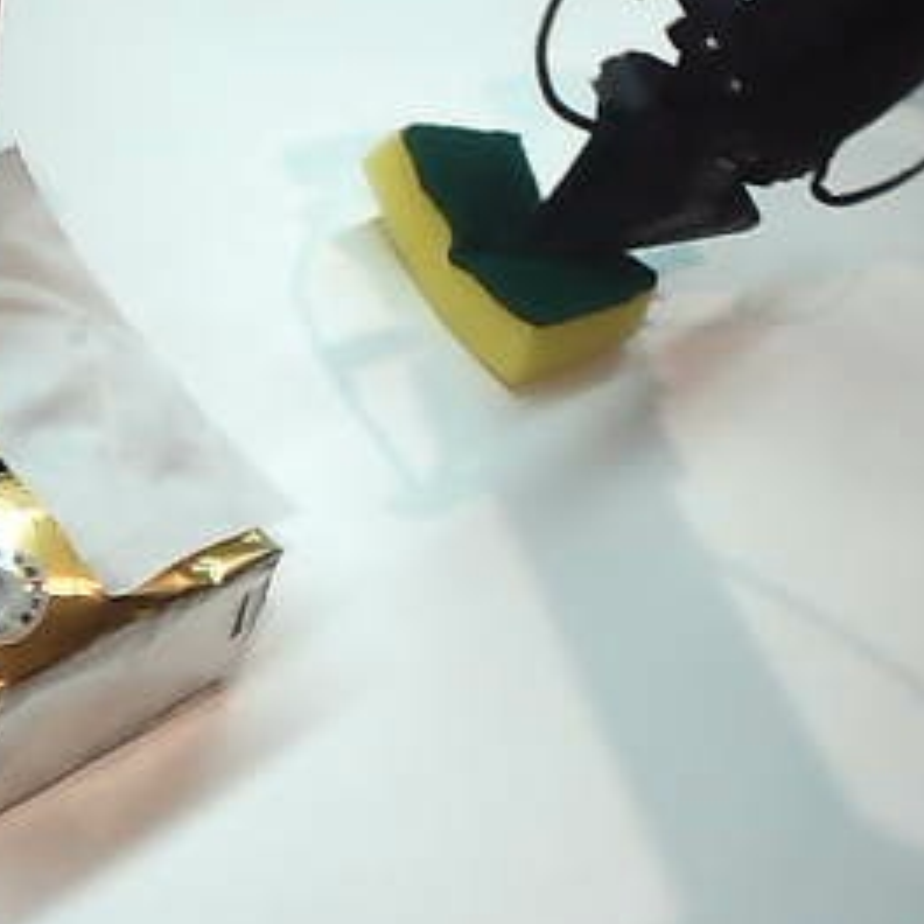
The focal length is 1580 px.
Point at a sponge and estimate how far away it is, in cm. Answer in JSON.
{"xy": [460, 197], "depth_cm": 57.8}
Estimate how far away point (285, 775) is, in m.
0.416
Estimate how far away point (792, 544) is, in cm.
54.2
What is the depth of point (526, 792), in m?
0.436
